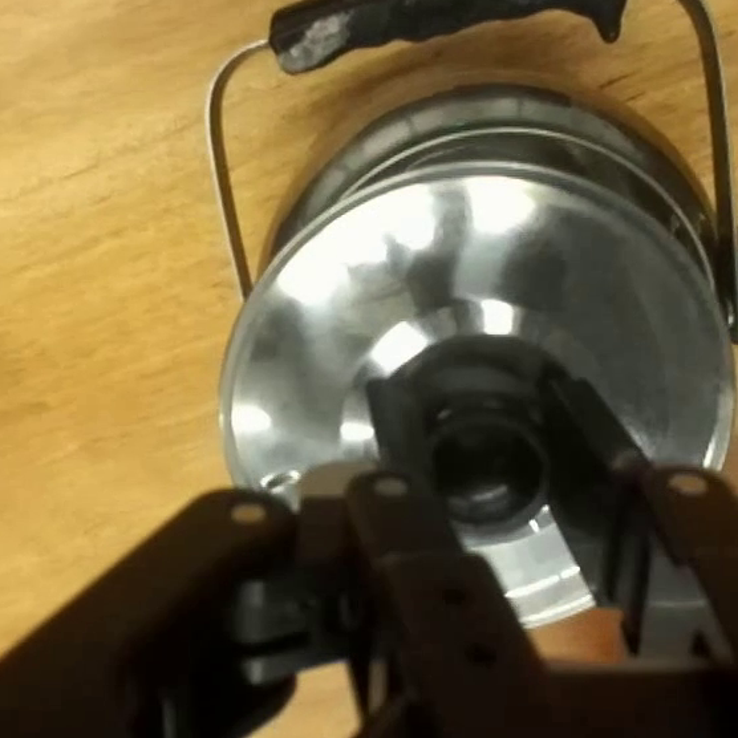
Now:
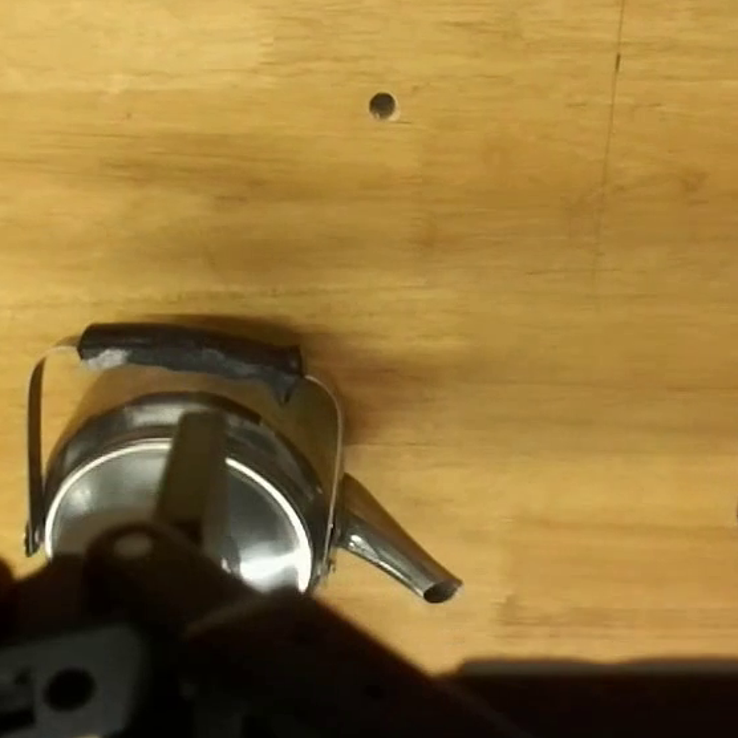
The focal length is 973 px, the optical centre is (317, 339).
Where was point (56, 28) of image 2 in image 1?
out of view
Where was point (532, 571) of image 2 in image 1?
out of view
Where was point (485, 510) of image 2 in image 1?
out of view
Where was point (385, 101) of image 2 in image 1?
out of view
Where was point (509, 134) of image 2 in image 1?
out of view
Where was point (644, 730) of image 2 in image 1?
on the gripper
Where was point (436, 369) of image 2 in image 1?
out of view
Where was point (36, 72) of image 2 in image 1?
out of view
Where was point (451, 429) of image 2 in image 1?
out of view
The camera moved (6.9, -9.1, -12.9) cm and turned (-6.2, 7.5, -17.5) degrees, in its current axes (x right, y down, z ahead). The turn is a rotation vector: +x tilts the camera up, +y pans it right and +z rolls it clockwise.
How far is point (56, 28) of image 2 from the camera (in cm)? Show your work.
In image 1: out of view, so can't triangulate
Estimated depth ≈ 34.4 cm
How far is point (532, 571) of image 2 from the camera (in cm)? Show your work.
In image 1: out of view, so can't triangulate
Estimated depth ≈ 43.3 cm
